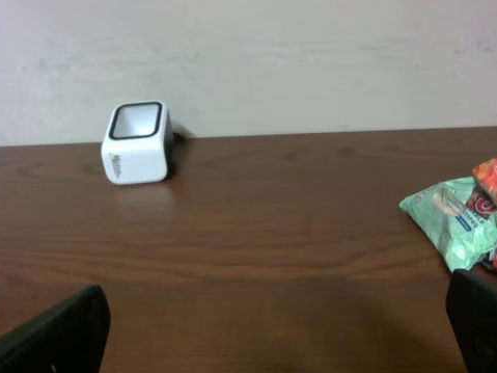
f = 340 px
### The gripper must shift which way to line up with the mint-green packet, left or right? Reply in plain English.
Right, as far as I can tell.

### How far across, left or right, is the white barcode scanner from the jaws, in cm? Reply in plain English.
About 18.5 centimetres left.

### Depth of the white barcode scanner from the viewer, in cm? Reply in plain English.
I'd say 46.6 centimetres.

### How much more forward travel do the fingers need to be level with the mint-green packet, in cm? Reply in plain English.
About 18.7 centimetres along the axis.

